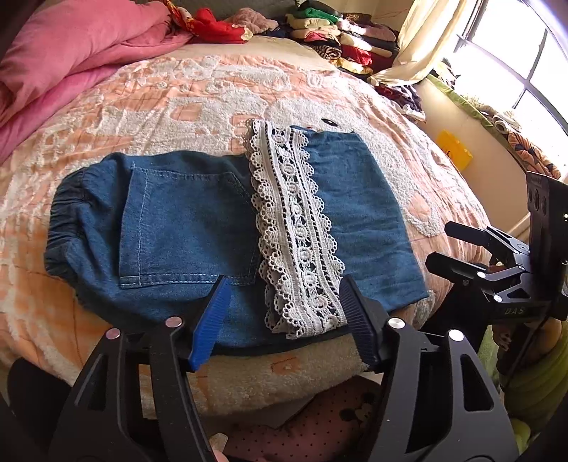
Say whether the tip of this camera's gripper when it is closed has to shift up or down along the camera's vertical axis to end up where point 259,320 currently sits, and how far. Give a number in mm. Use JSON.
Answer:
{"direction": "down", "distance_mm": 29}

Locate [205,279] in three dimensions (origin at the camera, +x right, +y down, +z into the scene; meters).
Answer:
(-0.051, 0.034, 0.133)

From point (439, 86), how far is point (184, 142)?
6.566 feet

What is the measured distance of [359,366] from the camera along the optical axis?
0.18 meters

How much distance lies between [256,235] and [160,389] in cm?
13.8

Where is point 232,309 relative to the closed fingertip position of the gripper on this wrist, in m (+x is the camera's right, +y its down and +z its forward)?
(-0.034, 0.020, 0.005)

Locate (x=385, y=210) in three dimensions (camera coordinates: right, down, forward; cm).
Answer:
(11.3, -1.8, 22.4)

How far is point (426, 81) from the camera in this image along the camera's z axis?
1.26m

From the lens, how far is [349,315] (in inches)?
3.69

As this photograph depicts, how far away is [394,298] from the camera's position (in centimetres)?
17.7

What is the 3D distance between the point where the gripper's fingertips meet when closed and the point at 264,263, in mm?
30

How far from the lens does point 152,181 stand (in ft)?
0.48

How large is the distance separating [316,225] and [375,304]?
0.346ft

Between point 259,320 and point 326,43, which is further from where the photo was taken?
point 326,43

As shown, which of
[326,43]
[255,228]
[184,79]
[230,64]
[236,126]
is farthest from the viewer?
[326,43]

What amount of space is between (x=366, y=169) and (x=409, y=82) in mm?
1654

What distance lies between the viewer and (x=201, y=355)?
6.6 centimetres

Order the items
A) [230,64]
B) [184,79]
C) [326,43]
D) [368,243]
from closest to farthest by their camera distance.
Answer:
[368,243] < [184,79] < [230,64] < [326,43]

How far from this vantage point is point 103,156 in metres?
0.19

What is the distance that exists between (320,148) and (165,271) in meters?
0.20

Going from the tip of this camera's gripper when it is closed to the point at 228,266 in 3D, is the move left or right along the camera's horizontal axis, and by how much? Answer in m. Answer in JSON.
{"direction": "left", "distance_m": 0.040}

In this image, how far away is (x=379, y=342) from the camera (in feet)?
0.21

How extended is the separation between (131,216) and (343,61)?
1.83 metres

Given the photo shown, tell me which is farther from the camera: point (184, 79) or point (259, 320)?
point (184, 79)

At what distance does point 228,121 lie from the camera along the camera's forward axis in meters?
0.27

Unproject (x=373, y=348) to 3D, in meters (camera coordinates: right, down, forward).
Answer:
(0.032, 0.043, 0.064)

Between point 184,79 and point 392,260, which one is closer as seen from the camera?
point 392,260
